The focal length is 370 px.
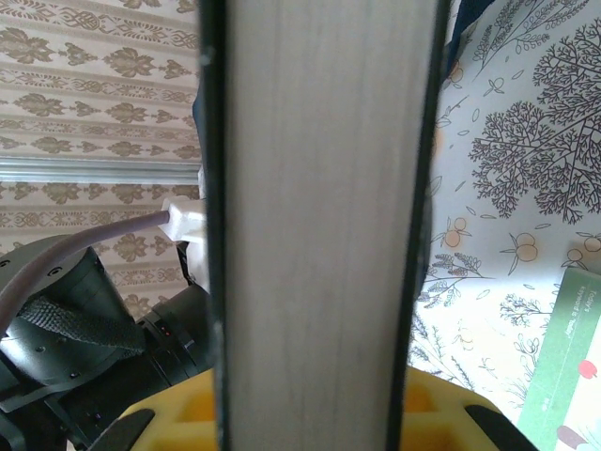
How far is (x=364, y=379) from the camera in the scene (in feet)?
0.172

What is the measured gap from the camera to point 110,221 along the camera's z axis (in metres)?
0.831

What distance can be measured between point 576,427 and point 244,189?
0.191m

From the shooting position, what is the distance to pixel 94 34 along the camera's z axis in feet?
1.607

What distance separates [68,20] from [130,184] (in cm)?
45.6

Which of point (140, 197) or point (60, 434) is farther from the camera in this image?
point (140, 197)

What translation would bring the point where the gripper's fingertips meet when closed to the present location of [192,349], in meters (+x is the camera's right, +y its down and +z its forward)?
(-0.071, 0.042, 0.135)

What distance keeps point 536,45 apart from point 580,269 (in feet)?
0.368

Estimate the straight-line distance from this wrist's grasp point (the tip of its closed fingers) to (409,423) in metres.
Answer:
0.038

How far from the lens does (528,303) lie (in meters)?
0.191

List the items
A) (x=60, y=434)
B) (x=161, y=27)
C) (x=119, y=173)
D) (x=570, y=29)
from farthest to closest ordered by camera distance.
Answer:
(x=119, y=173) > (x=161, y=27) > (x=60, y=434) > (x=570, y=29)

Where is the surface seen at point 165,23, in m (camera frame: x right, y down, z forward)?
(-0.187, -0.273, 0.493)

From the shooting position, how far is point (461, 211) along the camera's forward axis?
226 mm

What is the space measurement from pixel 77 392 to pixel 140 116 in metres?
0.607

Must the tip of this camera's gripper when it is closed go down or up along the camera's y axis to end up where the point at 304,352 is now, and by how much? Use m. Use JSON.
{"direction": "up", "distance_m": 0.018}

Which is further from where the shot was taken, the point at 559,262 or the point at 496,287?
the point at 496,287

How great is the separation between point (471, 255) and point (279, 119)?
207mm

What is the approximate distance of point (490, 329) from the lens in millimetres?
211

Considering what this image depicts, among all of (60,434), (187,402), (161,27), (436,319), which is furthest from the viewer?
(161,27)

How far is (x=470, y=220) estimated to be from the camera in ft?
0.725

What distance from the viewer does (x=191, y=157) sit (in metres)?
0.879

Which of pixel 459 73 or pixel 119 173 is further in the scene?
pixel 119 173

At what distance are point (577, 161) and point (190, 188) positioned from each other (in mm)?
877

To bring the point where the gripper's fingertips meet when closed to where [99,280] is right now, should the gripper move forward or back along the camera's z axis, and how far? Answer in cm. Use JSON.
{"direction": "forward", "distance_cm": 9.0}

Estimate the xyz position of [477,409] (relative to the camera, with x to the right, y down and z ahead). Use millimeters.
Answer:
(29, 31, 61)

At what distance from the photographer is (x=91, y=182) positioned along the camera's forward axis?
32.64 inches

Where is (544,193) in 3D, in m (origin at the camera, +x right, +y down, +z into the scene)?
(0.121, -0.016, 0.182)
